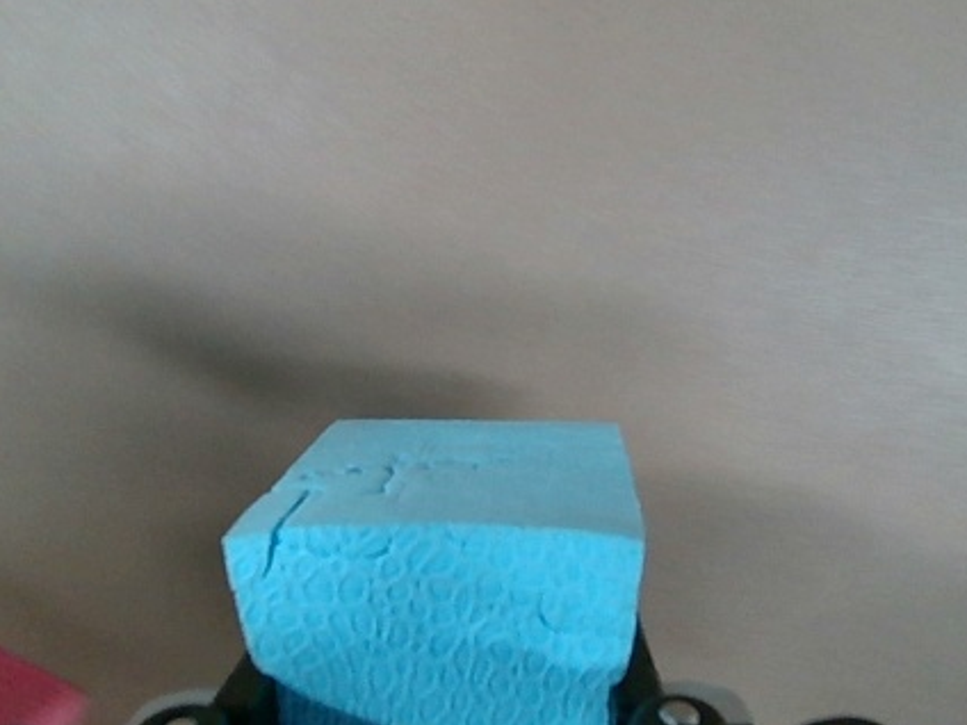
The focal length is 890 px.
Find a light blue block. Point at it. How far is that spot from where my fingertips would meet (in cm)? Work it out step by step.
Where the fingertips would meet: pixel (456, 632), depth: about 16.4 cm
Light blue block: pixel (434, 575), depth: about 11.9 cm
Ahead = object depth - fingertip depth = 11.9 - 16.4 = -4.5 cm
Right of the fingertips: about 0.0 cm
Down from the fingertips: about -2.4 cm
Straight-line distance = sqrt(ahead^2 + right^2 + down^2) = sqrt((-4.5)^2 + 0.0^2 + (-2.4)^2) = 5.1 cm
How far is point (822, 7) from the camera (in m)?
0.244
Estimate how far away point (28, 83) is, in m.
0.280
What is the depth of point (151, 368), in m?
0.273
